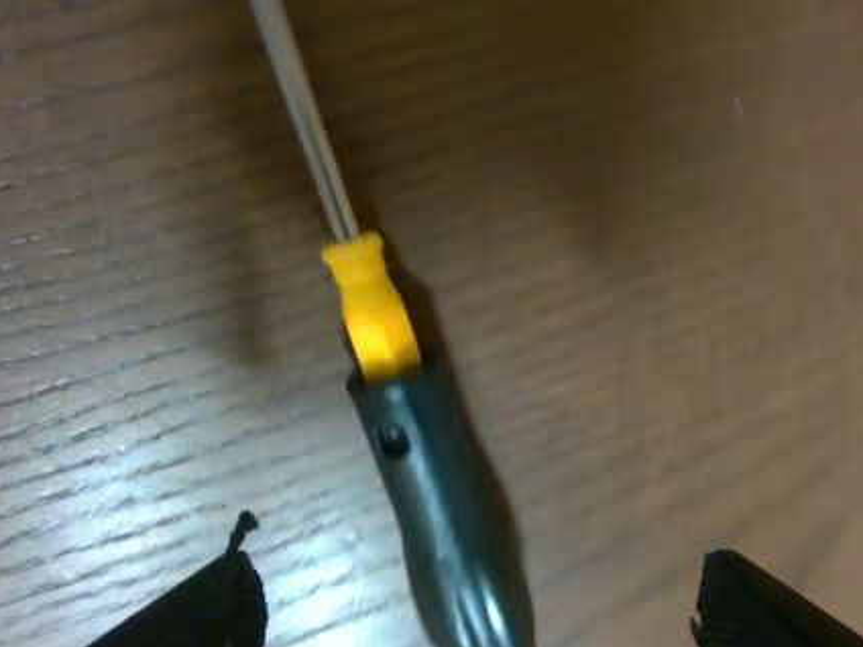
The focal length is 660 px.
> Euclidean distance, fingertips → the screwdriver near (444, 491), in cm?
Around 2.8 cm, I'd say.
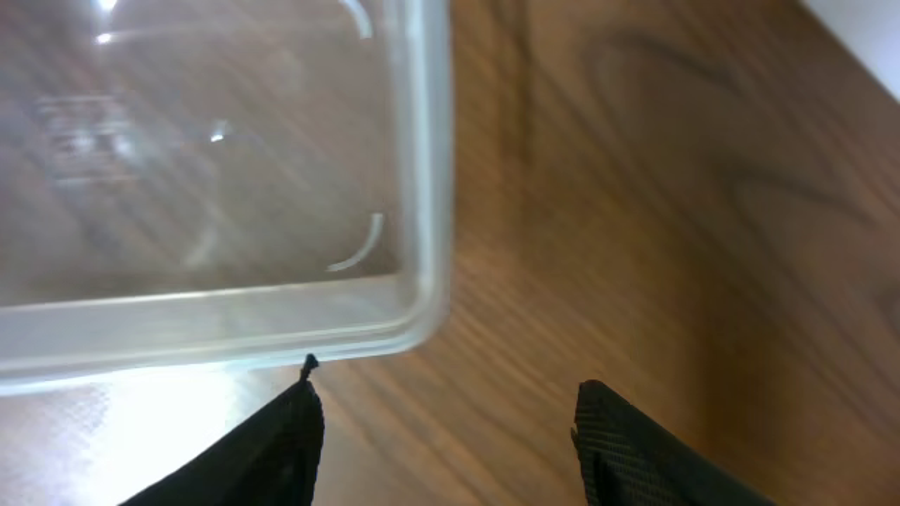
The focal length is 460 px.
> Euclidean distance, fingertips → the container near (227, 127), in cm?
Around 19.7 cm, I'd say.
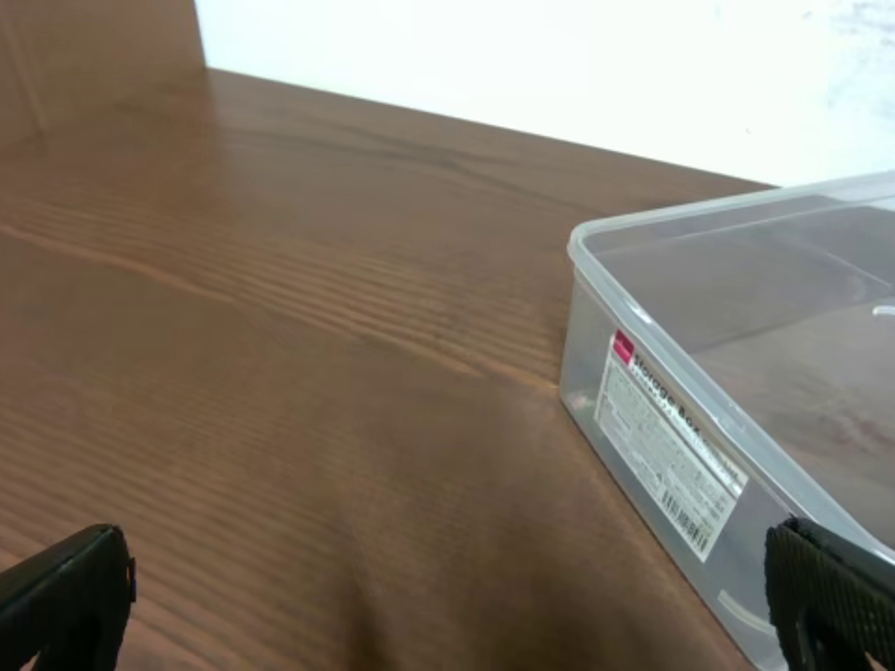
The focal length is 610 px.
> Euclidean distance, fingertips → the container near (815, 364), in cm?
Around 34.7 cm, I'd say.
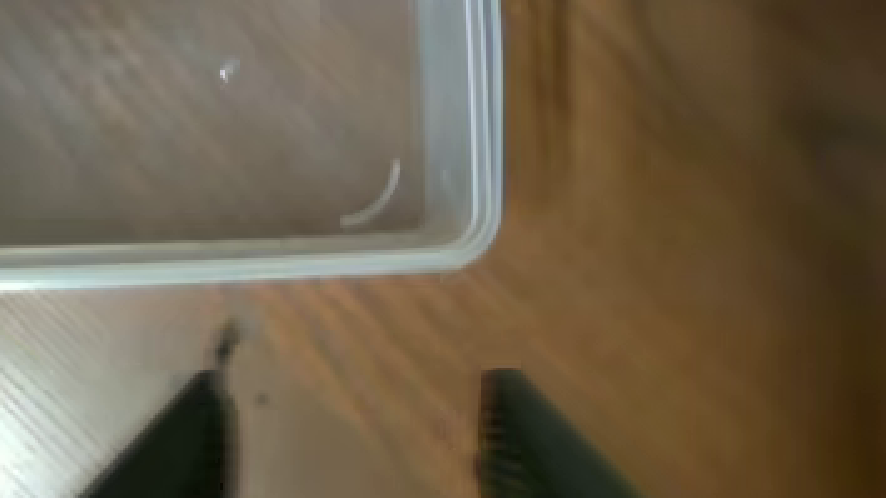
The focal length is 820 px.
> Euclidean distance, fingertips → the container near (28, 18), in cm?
Around 32.4 cm, I'd say.
